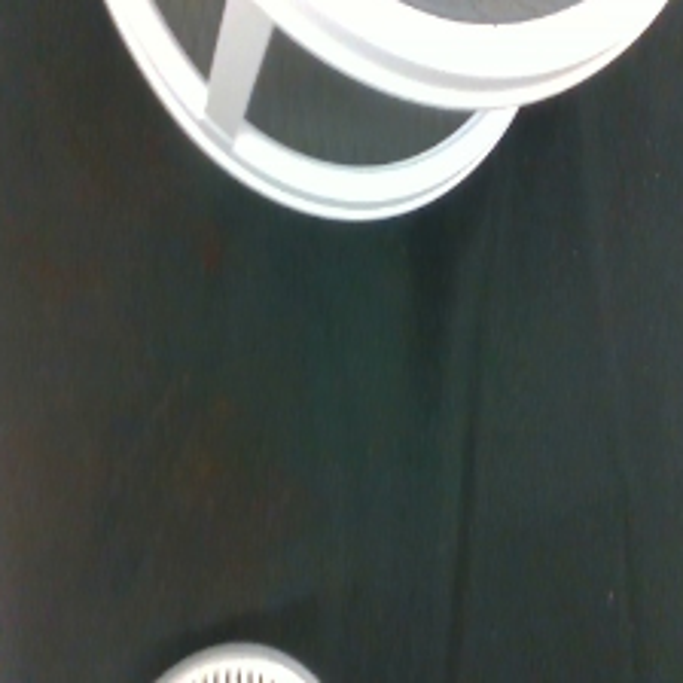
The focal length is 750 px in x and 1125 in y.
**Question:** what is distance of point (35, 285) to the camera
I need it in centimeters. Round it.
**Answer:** 40 cm, roughly.

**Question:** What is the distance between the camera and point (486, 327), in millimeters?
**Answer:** About 472 mm.

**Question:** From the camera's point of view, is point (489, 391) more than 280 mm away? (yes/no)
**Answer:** Yes.

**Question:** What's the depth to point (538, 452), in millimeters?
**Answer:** The camera is 477 mm from point (538, 452).

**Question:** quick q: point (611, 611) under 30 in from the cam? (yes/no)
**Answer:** Yes.

